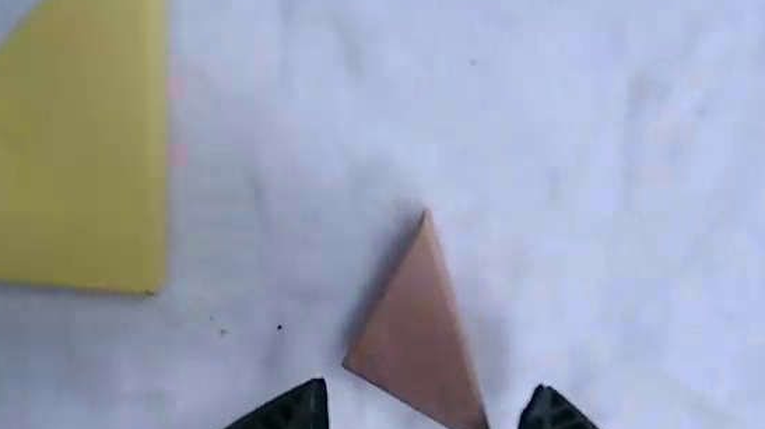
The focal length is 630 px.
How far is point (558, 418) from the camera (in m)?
0.11
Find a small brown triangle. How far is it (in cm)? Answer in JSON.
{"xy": [417, 310], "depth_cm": 13.2}
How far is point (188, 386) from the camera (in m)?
0.15
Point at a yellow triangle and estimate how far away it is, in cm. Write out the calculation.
Position in the image: (34, 180)
Edge pixels: (31, 13), (31, 281)
Apparent size = 281 - 13 = 268 px
True size ≈ 5.4 cm
Depth = focal length * true size / apparent size = 630 * 5.4 / 268 = 12.7 cm
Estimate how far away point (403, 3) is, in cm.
12.3
